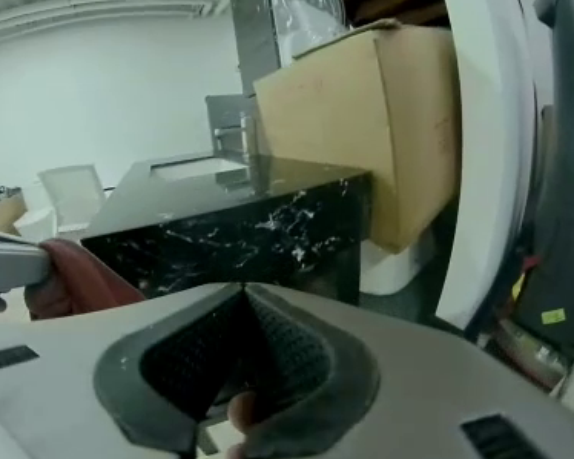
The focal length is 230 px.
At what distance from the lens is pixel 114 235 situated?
0.25 m

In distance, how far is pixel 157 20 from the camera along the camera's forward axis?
179.8 centimetres

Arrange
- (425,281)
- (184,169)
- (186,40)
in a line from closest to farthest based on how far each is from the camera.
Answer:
(184,169) < (425,281) < (186,40)

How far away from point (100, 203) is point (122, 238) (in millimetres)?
1574

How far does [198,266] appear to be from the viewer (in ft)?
1.07

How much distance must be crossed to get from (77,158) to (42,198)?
0.68 meters

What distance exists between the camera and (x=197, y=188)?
1.420 feet

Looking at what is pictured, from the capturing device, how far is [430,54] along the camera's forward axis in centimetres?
37.2

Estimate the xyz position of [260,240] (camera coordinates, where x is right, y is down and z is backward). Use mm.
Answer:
(-41, 17, -367)

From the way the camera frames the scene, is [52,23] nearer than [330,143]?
No

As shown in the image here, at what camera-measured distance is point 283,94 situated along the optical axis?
22.63 inches

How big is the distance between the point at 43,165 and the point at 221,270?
10.063 feet

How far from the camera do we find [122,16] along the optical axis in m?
1.51

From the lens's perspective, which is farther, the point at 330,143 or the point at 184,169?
the point at 184,169

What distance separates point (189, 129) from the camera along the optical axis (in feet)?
8.16

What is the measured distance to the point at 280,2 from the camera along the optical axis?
0.83 m

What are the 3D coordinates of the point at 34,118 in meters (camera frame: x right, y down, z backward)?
(-2.845, -1.086, -1.480)

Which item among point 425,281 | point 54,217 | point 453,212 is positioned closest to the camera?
point 425,281

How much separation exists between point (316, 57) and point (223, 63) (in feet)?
9.27

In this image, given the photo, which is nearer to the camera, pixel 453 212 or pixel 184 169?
pixel 184 169

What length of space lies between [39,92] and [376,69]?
10.978 feet

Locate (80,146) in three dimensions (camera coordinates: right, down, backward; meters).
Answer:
(-2.334, -0.831, -1.884)

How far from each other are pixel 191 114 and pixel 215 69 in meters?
0.70
